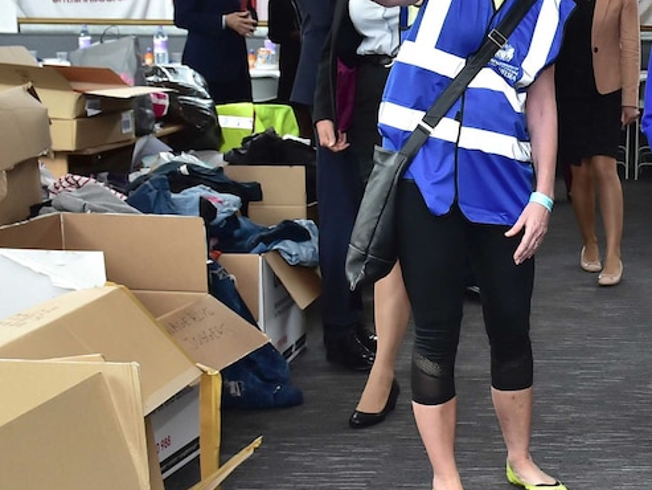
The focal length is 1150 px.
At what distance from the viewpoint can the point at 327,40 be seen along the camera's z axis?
289 centimetres

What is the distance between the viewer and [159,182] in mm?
3447

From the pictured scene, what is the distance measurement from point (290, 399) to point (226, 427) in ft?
0.72

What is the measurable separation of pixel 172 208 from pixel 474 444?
117 centimetres

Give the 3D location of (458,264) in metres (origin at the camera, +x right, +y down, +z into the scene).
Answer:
(0.25, 0.04, 2.19)

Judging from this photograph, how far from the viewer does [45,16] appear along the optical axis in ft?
30.2

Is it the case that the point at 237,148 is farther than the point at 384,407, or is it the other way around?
the point at 237,148

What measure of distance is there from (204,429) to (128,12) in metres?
7.32

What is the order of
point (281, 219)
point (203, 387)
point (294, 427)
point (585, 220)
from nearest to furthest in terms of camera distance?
point (203, 387)
point (294, 427)
point (281, 219)
point (585, 220)

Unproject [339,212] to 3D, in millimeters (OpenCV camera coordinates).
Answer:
(37, -91, 3215)

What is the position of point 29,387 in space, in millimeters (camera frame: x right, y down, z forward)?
(-434, 208, 1724)

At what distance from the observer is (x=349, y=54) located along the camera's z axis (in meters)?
2.94

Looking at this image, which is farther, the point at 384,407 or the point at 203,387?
the point at 384,407

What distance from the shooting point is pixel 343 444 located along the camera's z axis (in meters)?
2.83

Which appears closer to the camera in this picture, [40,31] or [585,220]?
[585,220]

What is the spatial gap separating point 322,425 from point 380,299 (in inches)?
14.5

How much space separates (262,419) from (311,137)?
2.27 metres

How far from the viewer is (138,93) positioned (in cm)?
377

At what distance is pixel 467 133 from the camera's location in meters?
2.11

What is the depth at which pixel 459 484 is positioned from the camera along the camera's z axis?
2.35 metres

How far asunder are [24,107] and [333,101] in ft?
2.78

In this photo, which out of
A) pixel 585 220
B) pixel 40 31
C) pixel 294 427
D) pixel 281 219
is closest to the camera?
pixel 294 427

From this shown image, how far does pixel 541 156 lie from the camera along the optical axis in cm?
224
